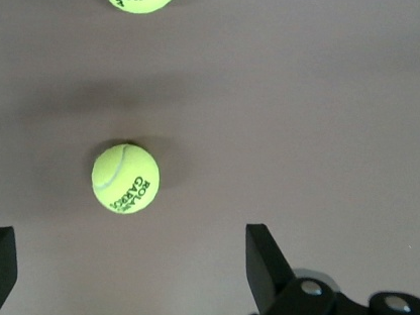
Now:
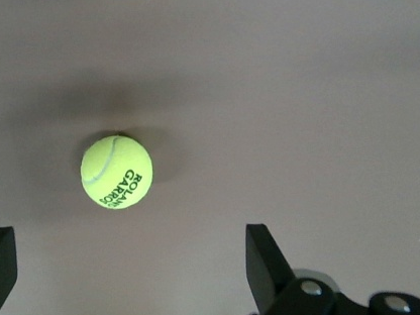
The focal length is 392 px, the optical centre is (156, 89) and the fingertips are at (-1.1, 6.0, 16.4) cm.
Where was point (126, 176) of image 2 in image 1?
[135, 183]
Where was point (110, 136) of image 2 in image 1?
[120, 145]
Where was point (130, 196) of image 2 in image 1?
[139, 201]
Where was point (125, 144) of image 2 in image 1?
[134, 153]
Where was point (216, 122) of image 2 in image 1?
[220, 131]
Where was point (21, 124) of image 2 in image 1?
[34, 130]
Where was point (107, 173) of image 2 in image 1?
[117, 179]
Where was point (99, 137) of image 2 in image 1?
[109, 145]
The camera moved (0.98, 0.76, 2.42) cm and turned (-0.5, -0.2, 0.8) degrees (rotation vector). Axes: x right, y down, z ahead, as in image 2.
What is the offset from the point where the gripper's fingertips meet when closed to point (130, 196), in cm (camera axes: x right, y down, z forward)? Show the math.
Match in image 1: (139, 201)
Lens distortion: small
Without the rotation = (139, 201) rotated by (0.5, 0.2, -0.8) degrees = (142, 198)
Parallax in x = 142 - 130 = 12 px
Pixels from centre = 142 - 156 = -14 px
Depth = (focal length * move right - pixels from centre * move ahead) / parallax = (392 * 0.98 - (-14) * 2.42) / 12 = (384.16 - (-33.88)) / 12 = 418.04 / 12 = 34.8 cm
Right of the camera = (x - centre x) * depth / focal length = (130 - 156) * 34.8 / 392 = -2.3 cm
Down from the camera = (y - centre y) * depth / focal length = (196 - 89) * 34.8 / 392 = 9.5 cm
From the fingertips = (right, down, depth) - fingertips = (-2.3, 9.5, 34.8) - (-1.1, 6.0, 16.4) = (-1.2, 3.5, 18.4) cm
Would the fingertips close on that exact spot? no
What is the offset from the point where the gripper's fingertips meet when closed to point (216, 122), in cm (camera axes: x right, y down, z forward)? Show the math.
Match in image 1: (220, 131)
Lens distortion: small
Without the rotation = (220, 131) rotated by (0.5, 0.2, -0.8) degrees = (222, 127)
Parallax in x = 222 - 216 = 6 px, too small to triangulate
Depth by eye ≈ 38.5 cm
Right of the camera = (x - centre x) * depth / focal length = (216 - 156) * 38.5 / 392 = 5.9 cm
Down from the camera = (y - centre y) * depth / focal length = (122 - 89) * 38.5 / 392 = 3.2 cm
From the fingertips = (right, down, depth) - fingertips = (5.9, 3.2, 38.5) - (-1.1, 6.0, 16.4) = (7.0, -2.8, 22.1) cm
Would the fingertips close on that exact spot? no
